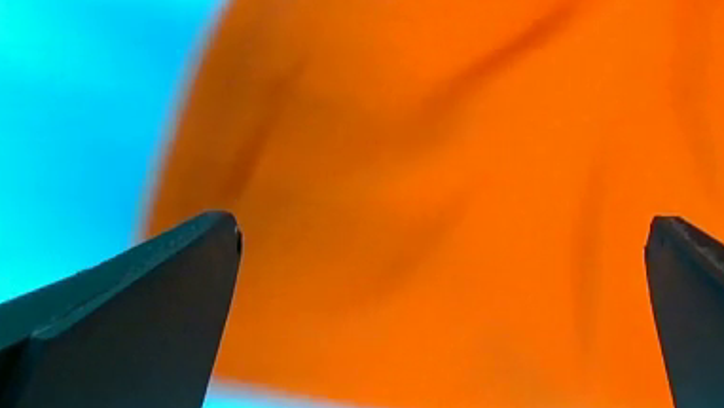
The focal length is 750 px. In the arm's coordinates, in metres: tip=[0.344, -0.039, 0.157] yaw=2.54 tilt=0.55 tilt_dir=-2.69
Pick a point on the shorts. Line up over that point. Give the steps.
Shorts: pixel (632, 65)
Going straight down, the gripper lands at: (341, 40)
Error right in the picture: about 0.118 m
Error up in the picture: about -0.018 m
Picture right, in the arm's axes = (cos(yaw), sin(yaw)) = (cos(2.54), sin(2.54)) = (-0.824, 0.566)
Picture up, in the arm's axes = (-sin(yaw), cos(yaw)) = (-0.566, -0.824)
Move = error right * picture right + error up * picture up = 0.118 * (-0.824, 0.566) + (-0.018) * (-0.566, -0.824) = (-0.087, 0.082) m
Goal = tip + move = (0.344, -0.039) + (-0.087, 0.082) = (0.257, 0.043) m
Distance to move = sqrt((-0.087)^2 + 0.082^2) = 0.120 m
Already lined up (within 0.02 m)? 0.120 >= 0.02, so no
